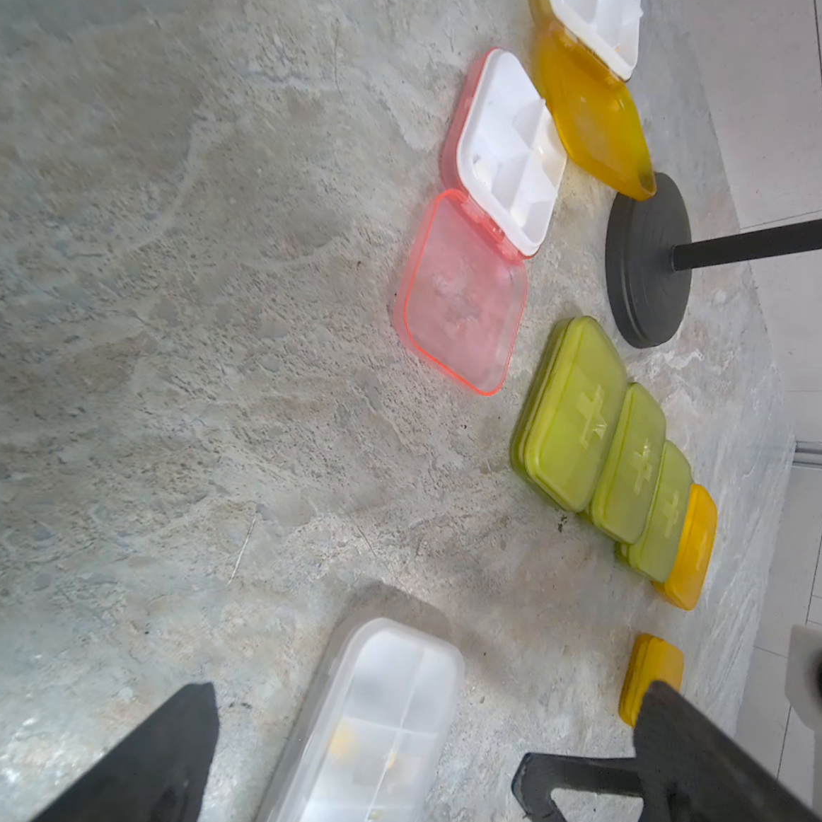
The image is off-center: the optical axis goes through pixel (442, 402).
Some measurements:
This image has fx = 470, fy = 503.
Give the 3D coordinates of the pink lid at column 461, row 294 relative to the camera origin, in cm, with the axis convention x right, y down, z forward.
[1.7, -5.9, 22.2]
